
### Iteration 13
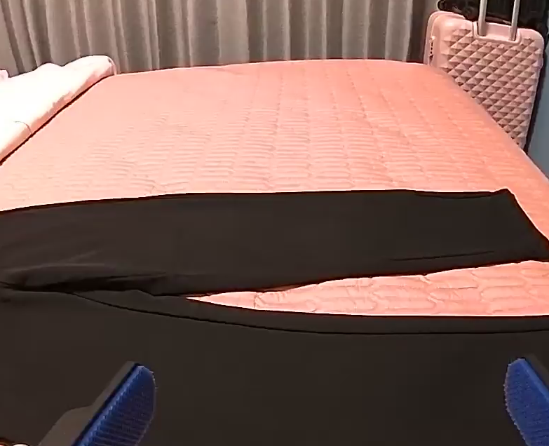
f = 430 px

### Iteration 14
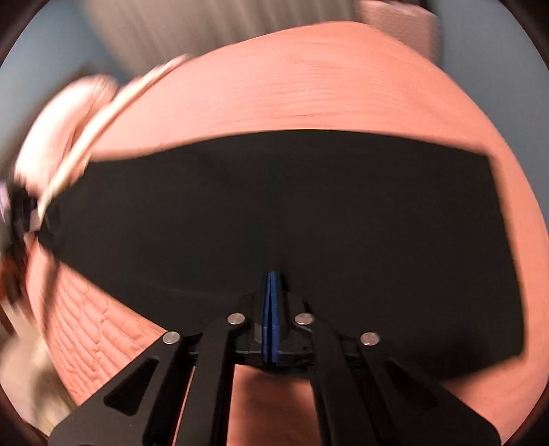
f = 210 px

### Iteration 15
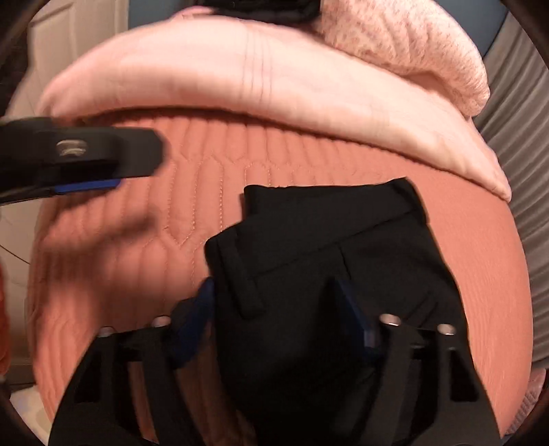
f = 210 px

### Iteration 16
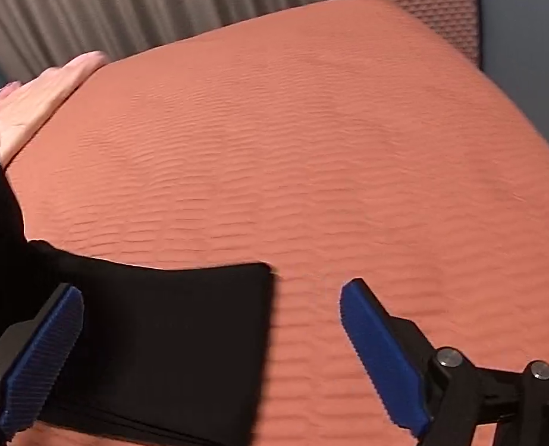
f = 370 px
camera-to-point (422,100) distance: 57.8 cm.
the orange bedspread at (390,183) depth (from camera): 46.3 cm.
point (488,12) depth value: 114.5 cm.
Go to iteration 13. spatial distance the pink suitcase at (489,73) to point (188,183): 126.3 cm.
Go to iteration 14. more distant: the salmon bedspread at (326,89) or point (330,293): The salmon bedspread at (326,89).
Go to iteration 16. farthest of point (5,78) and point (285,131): Point (5,78).
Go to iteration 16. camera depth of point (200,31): 158.0 cm.
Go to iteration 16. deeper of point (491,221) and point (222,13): Point (222,13).
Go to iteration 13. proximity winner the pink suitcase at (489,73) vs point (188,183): Point (188,183).
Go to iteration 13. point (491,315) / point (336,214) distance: 25.7 cm.
